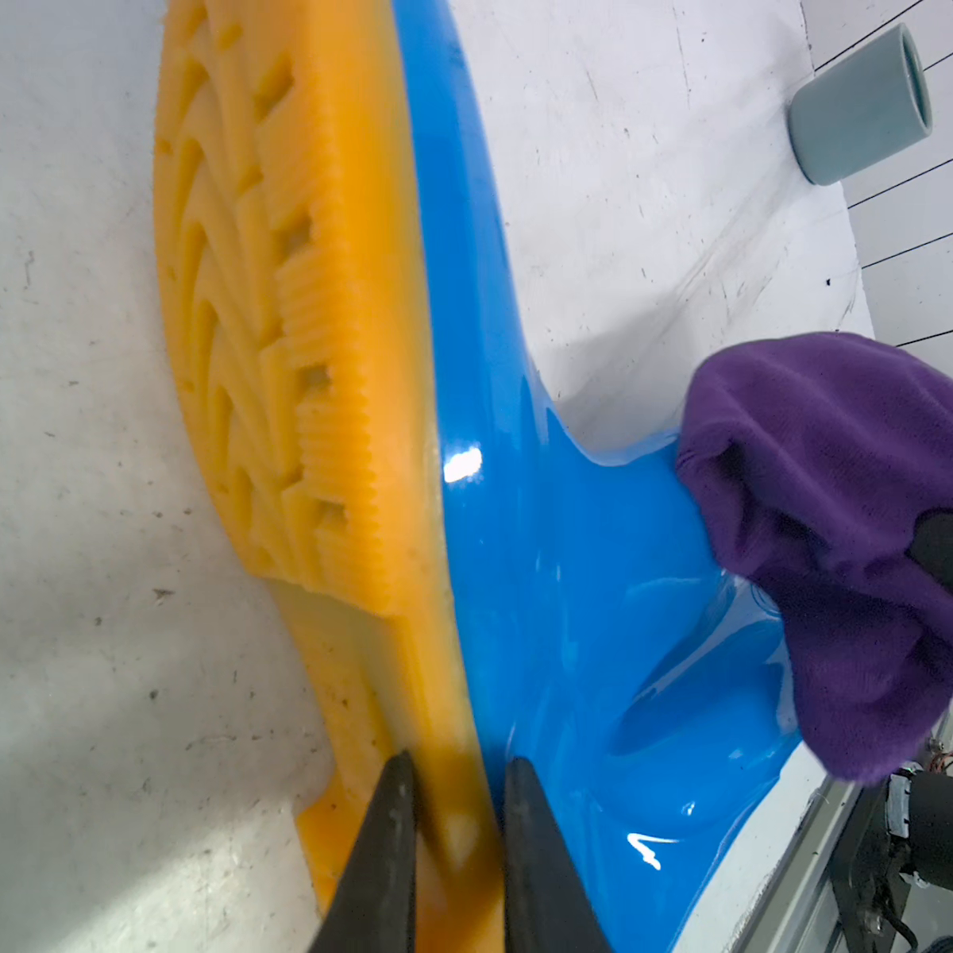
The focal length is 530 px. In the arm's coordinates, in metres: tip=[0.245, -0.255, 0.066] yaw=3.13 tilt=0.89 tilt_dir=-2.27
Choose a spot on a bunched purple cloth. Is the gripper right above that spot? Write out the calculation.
Bunched purple cloth: pixel (848, 511)
Where the gripper would land: (433, 778)
Error right in the image ≈ 0.142 m
Error up in the image ≈ 0.052 m
Image right, in the arm's axes = (cos(yaw), sin(yaw)) = (cos(3.13), sin(3.13)) = (-1.000, 0.012)
Image up, in the arm's axes = (-sin(yaw), cos(yaw)) = (-0.012, -1.000)
Move = error right · image right + error up · image up = 0.142 · (-1.000, 0.012) + 0.052 · (-0.012, -1.000) = (-0.143, -0.050) m
Target = tip + move = (0.245, -0.255) + (-0.143, -0.050) = (0.102, -0.305) m
Distance to move = √((-0.143)² + (-0.050)²) = 0.151 m
Lined up (within 0.02 m)? 0.151 ≥ 0.02, so no
